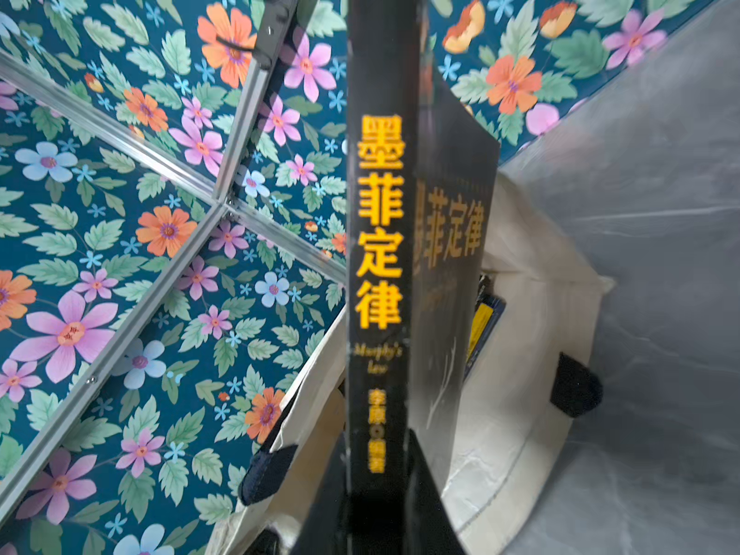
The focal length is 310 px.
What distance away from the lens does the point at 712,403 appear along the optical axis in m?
0.190

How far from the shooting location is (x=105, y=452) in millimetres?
540

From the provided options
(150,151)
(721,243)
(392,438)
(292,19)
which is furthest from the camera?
(150,151)

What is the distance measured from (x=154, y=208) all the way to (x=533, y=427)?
2.655 feet

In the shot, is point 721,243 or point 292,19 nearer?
point 721,243

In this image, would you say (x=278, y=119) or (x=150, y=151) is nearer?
(x=278, y=119)

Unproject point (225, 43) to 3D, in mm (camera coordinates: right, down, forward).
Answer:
(-225, -339, 472)

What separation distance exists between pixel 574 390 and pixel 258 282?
704 millimetres

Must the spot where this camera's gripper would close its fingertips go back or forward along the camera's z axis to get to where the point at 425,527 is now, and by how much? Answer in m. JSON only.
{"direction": "back", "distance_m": 0.038}

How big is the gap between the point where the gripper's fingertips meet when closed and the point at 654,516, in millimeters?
208

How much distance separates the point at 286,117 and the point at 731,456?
0.649 meters

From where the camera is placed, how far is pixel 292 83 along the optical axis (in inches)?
20.50

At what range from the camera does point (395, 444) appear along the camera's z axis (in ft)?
0.200

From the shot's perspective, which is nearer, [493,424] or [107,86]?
[493,424]

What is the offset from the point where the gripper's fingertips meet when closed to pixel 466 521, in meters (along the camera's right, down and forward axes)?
(0.077, 0.132, 0.155)

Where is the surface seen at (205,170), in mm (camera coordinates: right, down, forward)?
(-377, -229, 702)

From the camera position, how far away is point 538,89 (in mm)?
426

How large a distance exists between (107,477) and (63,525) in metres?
0.068

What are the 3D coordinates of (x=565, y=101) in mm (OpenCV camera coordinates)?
(271, -227, 428)

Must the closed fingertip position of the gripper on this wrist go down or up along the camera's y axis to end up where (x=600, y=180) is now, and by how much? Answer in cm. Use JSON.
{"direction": "up", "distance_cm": 14.7}

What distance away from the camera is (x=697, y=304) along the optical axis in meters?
0.218

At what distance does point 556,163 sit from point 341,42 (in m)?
0.347

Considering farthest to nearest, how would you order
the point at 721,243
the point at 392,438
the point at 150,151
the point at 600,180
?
the point at 150,151 → the point at 600,180 → the point at 721,243 → the point at 392,438

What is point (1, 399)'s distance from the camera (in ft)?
1.622

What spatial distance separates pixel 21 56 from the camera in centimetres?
60.4

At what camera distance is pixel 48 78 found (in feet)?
2.056

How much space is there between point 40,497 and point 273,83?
719mm
